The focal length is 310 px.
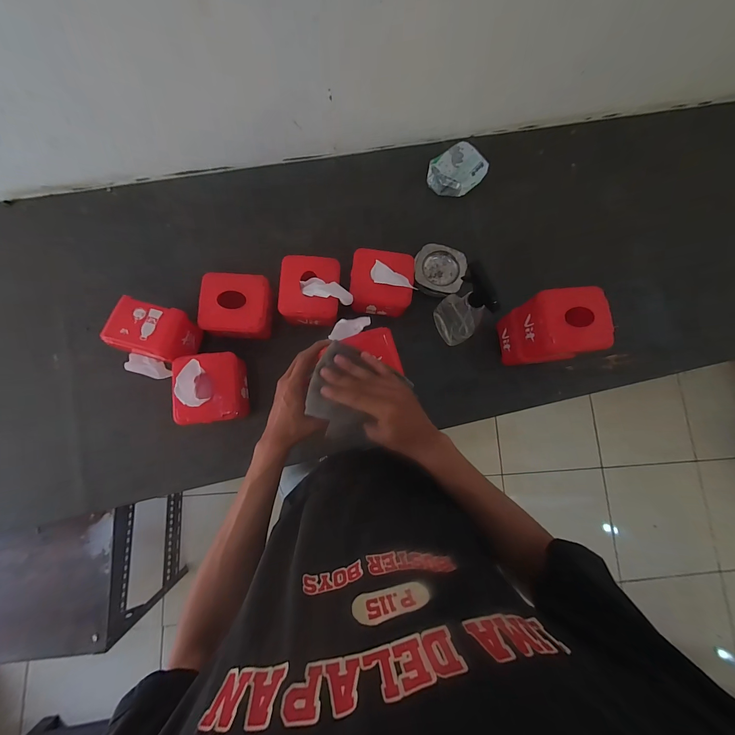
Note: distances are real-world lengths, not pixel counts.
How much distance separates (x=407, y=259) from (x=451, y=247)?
0.155 meters

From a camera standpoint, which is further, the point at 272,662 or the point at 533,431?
the point at 533,431

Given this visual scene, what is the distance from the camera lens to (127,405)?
2.046ft

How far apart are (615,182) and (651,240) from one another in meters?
0.233

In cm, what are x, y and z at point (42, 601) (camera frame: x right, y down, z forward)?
(-89.3, 64.1, 85.7)

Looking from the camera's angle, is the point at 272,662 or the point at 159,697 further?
the point at 159,697

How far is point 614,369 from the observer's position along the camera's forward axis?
0.750 meters

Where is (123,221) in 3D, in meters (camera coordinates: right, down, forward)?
(-0.537, -0.323, 0.689)

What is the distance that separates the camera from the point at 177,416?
55.5cm

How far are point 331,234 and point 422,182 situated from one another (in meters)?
0.270

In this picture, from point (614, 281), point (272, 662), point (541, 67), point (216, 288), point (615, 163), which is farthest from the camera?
point (615, 163)

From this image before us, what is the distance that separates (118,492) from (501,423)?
1.440 meters

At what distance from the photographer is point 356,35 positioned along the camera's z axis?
0.563 metres

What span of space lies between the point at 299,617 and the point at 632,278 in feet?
3.383

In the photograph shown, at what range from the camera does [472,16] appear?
556mm

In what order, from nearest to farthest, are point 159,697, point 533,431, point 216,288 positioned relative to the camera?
point 159,697, point 216,288, point 533,431

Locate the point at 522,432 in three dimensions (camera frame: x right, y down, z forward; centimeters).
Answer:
(71.4, 29.7, 143.6)

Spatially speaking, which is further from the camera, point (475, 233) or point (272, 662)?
point (475, 233)

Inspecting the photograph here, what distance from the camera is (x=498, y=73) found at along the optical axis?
0.645 meters

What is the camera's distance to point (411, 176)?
0.762 metres

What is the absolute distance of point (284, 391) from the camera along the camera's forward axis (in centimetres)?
44.5

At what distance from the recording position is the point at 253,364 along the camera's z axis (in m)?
0.678

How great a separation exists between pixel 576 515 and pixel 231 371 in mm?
1671
